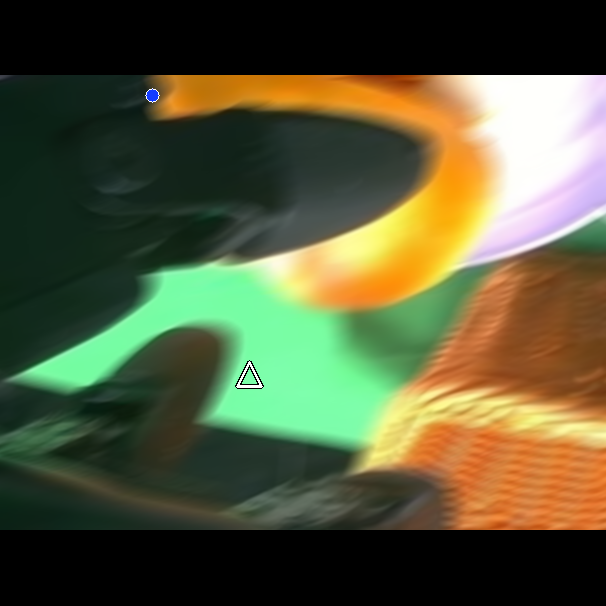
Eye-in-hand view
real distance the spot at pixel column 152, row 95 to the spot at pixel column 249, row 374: 34 cm
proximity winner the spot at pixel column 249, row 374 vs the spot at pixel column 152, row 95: the spot at pixel column 152, row 95
